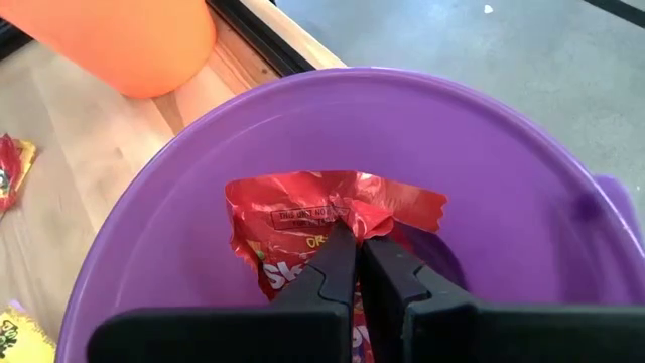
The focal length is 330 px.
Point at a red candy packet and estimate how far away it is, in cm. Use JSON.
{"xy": [285, 206], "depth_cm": 10.8}
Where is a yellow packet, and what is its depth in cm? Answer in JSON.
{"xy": [27, 347], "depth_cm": 19.4}
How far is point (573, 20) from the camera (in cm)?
123.8
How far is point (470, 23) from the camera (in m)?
1.33
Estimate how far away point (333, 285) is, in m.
0.06
